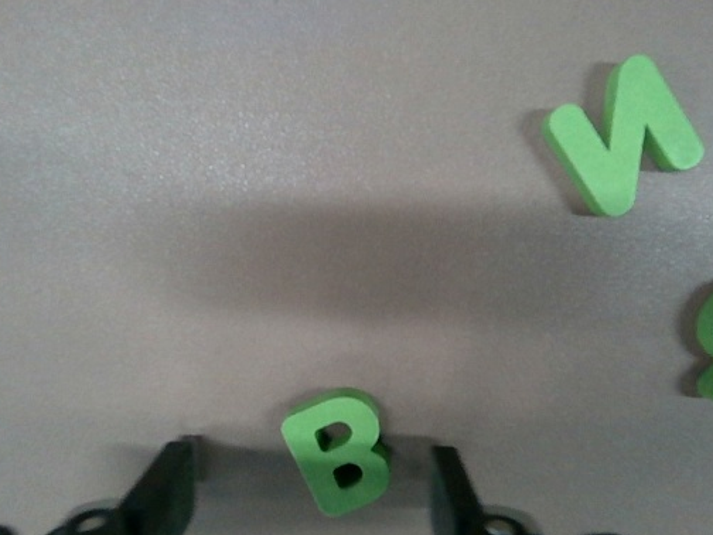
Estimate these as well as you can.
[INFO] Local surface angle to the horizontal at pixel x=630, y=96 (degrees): 1
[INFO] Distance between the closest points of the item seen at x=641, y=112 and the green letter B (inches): 2.9
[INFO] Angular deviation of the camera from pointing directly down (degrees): 7
